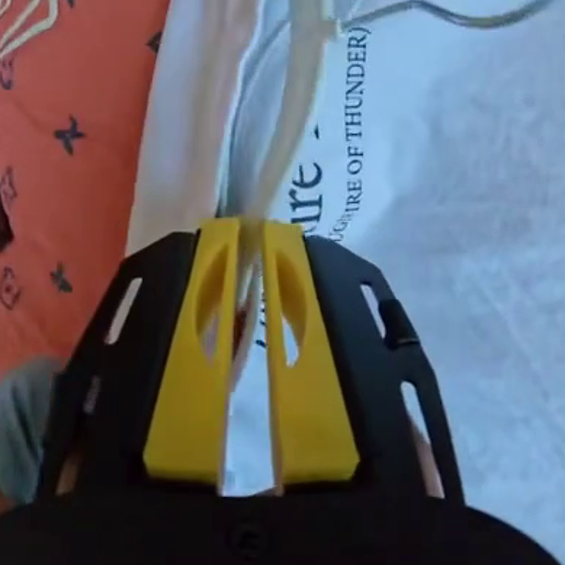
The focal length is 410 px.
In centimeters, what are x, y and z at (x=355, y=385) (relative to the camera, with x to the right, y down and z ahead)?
(1.4, 1.9, 7.6)

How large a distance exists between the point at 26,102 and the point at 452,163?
461 millimetres

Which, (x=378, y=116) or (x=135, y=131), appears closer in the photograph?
(x=378, y=116)

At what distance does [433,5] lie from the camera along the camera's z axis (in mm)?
157

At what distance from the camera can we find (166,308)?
0.085 m

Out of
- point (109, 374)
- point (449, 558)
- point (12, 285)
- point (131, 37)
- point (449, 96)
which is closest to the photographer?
point (449, 558)

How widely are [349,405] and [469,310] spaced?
0.136 meters

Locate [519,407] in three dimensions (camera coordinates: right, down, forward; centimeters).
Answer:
(11.6, 6.4, 18.3)

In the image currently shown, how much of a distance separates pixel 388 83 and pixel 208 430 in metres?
0.177

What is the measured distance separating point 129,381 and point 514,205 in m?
0.170

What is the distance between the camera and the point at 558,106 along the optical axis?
5.69 inches

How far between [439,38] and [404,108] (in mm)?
38

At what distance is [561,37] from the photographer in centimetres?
13.4

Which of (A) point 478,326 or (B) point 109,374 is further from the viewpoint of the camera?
(A) point 478,326

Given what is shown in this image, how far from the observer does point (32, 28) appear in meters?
0.354

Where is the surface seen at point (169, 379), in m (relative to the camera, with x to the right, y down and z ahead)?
(-0.021, 0.018, 0.074)

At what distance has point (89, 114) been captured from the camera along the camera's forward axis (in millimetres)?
327

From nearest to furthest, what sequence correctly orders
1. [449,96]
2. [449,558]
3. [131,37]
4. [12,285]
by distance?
[449,558], [449,96], [131,37], [12,285]

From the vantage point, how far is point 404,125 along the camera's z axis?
0.183 metres

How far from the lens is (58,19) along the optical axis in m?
0.324

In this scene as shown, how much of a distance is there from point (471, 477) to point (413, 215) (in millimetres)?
144

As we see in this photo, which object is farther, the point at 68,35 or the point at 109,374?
the point at 68,35

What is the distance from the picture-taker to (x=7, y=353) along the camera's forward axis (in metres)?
0.563
